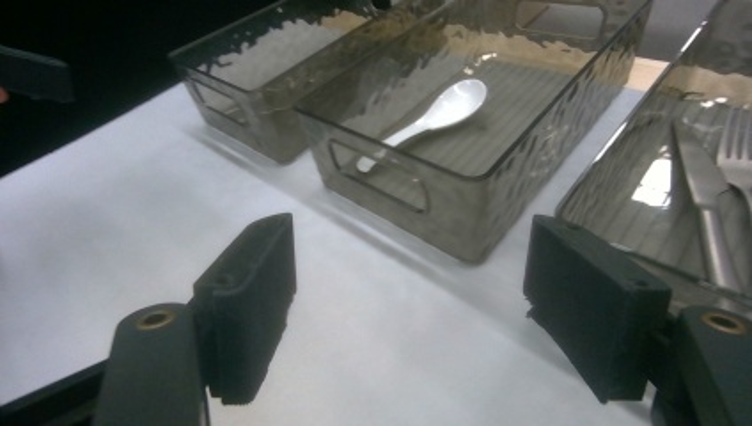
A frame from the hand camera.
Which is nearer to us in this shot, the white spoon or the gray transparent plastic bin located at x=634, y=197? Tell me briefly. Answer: Going with the gray transparent plastic bin.
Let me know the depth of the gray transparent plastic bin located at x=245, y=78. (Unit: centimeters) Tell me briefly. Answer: That's 44.2 centimetres.
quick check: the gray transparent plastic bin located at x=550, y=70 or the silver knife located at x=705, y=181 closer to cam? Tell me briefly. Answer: The silver knife, it seems.
